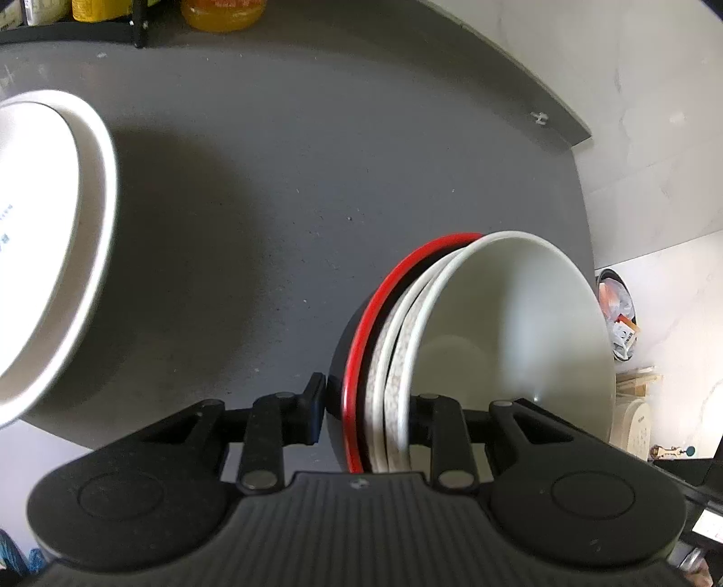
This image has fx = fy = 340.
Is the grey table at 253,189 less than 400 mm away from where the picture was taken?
yes
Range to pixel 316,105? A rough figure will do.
24 cm.
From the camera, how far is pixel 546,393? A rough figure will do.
Its depth is about 19 cm.
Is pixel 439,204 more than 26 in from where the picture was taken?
no
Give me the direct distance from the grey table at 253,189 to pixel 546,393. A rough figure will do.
Straight line: 23 cm.
